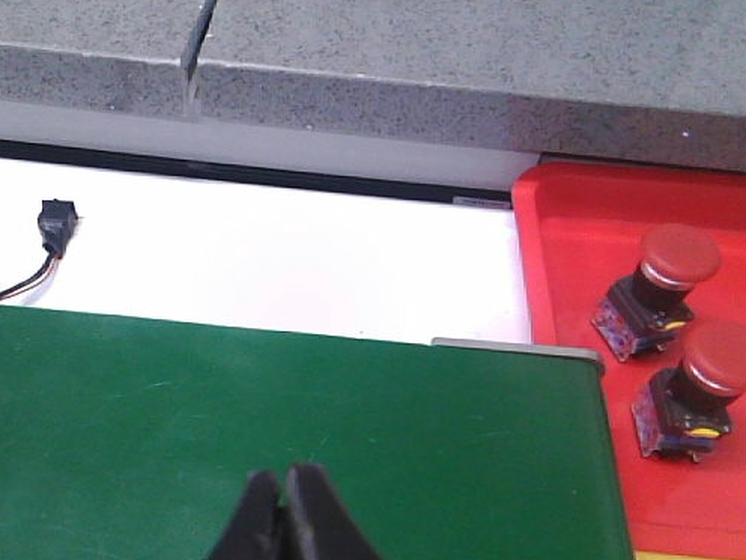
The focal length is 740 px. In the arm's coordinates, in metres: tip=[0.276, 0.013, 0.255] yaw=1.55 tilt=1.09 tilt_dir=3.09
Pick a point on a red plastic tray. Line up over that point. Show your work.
Red plastic tray: at (585, 214)
Spot straight below the gripper: below the image
Gap right in the image ≈ 0.202 m
Gap up in the image ≈ 0.317 m
Image right, in the arm's axes = (cos(yaw), sin(yaw)) = (cos(1.55), sin(1.55)) = (0.021, 1.000)
Image up, in the arm's axes = (-sin(yaw), cos(yaw)) = (-1.000, 0.021)
Move = gap right × image right + gap up × image up = 0.202 × (0.021, 1.000) + 0.317 × (-1.000, 0.021) = (-0.313, 0.209) m
Target = tip + move = (0.276, 0.013) + (-0.313, 0.209) = (-0.037, 0.222) m
Length of the move = √((-0.313)² + 0.209²) = 0.376 m
Lined up already (within 0.02 m)? 0.376 ≥ 0.02, so no
